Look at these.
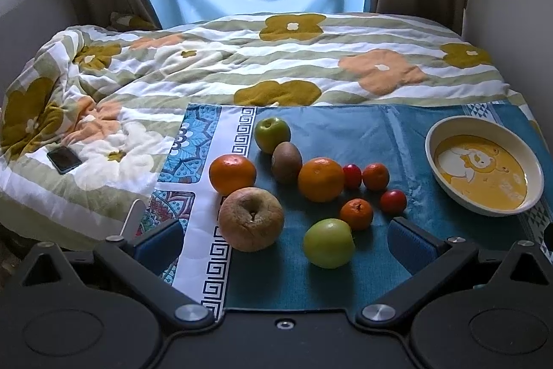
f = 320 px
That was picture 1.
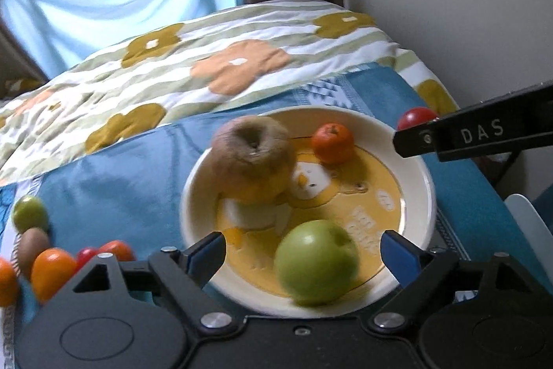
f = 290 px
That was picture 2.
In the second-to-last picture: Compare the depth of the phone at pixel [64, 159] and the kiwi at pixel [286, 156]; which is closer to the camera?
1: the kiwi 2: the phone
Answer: 1: the kiwi
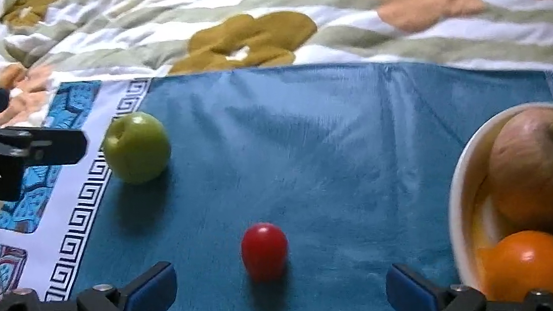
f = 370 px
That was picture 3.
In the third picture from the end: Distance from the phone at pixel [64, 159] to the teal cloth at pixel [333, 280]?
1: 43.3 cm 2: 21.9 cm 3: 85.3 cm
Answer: 3: 85.3 cm
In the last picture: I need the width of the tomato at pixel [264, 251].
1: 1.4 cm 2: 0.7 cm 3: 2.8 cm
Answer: 3: 2.8 cm
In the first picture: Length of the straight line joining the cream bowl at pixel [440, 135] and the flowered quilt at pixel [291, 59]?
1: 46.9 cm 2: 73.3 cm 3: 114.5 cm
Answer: 2: 73.3 cm
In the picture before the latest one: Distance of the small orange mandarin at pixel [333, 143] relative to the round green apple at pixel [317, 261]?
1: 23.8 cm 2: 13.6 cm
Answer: 2: 13.6 cm
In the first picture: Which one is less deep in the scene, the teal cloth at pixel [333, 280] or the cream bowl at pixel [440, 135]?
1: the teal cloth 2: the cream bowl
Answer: 1: the teal cloth
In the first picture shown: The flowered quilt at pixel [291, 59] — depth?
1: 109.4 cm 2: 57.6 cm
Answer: 1: 109.4 cm
